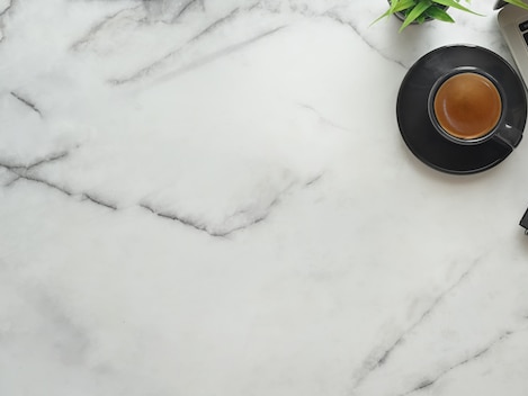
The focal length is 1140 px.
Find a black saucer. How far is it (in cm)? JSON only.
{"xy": [422, 120], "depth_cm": 104.5}
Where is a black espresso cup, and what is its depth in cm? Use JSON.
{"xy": [468, 107], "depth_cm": 102.6}
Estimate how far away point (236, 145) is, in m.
1.06
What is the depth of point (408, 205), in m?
1.06
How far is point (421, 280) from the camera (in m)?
1.06
